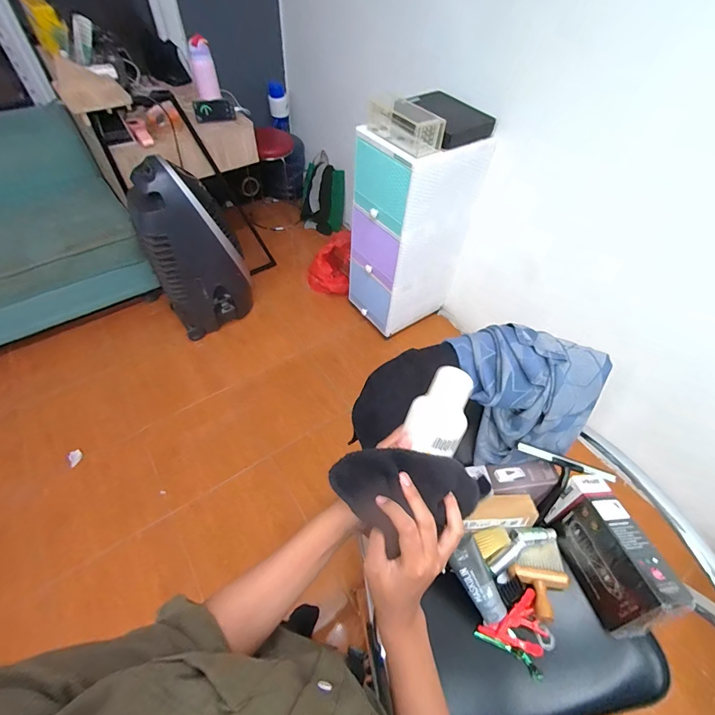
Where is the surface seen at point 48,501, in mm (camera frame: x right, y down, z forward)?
(-1290, 601, 1529)

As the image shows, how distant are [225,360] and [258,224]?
120.0cm

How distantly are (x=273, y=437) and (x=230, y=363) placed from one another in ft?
1.550

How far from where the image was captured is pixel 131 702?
8.45 inches

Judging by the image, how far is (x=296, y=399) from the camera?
1.825m

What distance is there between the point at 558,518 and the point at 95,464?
5.645 feet

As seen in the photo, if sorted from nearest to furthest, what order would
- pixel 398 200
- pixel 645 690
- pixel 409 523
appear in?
pixel 409 523 → pixel 645 690 → pixel 398 200

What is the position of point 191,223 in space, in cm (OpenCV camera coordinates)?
(-67.6, -54.3, 148.7)

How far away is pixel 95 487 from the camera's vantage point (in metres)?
1.502

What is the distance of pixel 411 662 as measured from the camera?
34.4 cm

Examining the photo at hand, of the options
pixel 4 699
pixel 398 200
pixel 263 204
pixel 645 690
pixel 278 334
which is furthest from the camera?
pixel 263 204

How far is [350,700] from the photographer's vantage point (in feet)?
1.052

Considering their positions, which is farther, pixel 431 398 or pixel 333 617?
pixel 333 617

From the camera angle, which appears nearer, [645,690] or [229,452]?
[645,690]

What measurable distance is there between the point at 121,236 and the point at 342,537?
194.0 centimetres

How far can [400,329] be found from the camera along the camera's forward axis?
79.37 inches

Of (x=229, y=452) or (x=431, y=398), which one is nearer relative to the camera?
(x=431, y=398)

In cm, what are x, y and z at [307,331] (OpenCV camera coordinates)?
(-28.6, -14.5, 207.5)

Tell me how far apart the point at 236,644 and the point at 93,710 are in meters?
0.183

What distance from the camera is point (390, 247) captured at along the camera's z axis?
1.550 metres

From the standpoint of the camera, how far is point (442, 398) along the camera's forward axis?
13.73 inches

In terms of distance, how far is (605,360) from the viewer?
733 mm

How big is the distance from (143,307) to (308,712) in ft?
7.265
